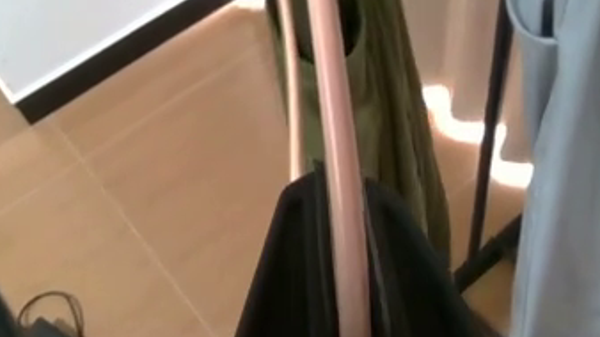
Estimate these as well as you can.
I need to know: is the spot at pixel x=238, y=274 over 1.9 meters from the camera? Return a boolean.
false
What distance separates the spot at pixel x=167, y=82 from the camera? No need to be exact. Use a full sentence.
From the lens, the spot at pixel x=167, y=82 is about 1.7 meters away.
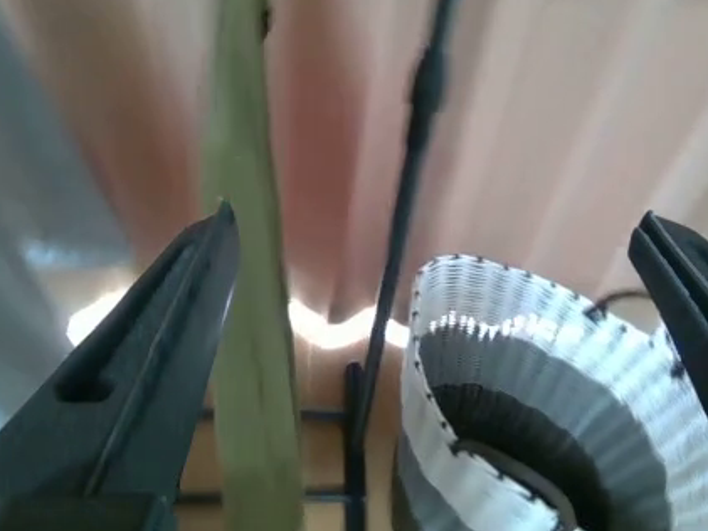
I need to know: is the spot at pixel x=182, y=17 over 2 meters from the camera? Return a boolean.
false
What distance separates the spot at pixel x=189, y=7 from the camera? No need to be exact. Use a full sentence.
From the lens, the spot at pixel x=189, y=7 is about 0.7 meters away.
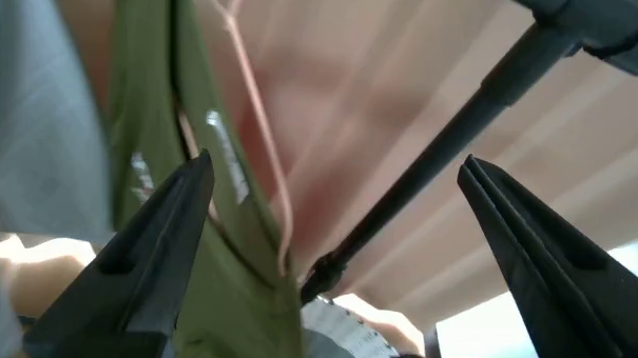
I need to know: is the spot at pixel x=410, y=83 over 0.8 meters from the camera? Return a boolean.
false
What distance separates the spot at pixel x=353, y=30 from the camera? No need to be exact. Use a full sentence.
From the lens, the spot at pixel x=353, y=30 is about 0.5 meters away.
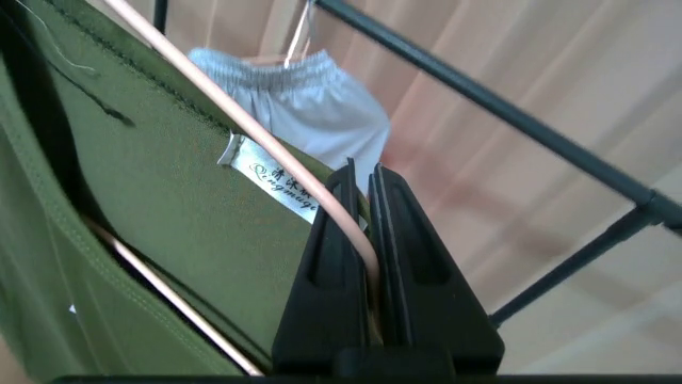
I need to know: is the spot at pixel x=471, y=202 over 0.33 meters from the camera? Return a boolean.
true
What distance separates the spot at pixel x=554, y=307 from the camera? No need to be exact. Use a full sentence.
From the lens, the spot at pixel x=554, y=307 is about 0.9 meters away.
